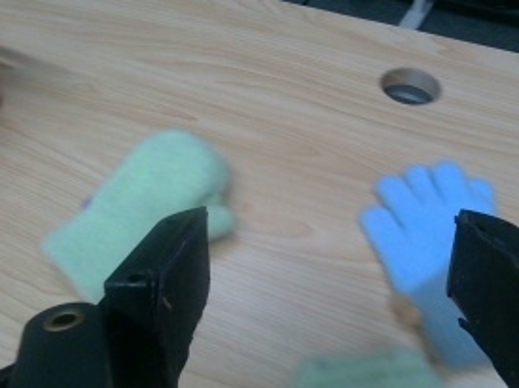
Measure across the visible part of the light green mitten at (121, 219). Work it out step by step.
Physical size ≈ 11.0 cm
Endpoints: (50, 256), (227, 165)
Size in the image = √((227 - 50)² + (256 - 165)²) = 199 px
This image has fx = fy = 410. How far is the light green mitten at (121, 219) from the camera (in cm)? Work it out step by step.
Distance from the camera = focal length · physical size / size in the image = 410 · 11.0 / 199 = 22.7 cm
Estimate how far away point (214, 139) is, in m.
0.30
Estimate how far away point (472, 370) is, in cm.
20.3
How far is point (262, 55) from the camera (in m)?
0.36
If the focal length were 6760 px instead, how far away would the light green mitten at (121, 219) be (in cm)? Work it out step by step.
Distance from the camera = focal length · physical size / size in the image = 6760 · 11.0 / 199 = 373.7 cm
